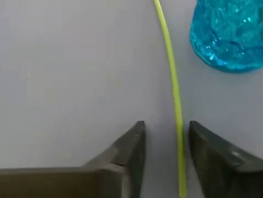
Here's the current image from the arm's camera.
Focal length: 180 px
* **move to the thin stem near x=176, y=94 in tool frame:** right 0 cm, then up 2 cm, then forward 0 cm
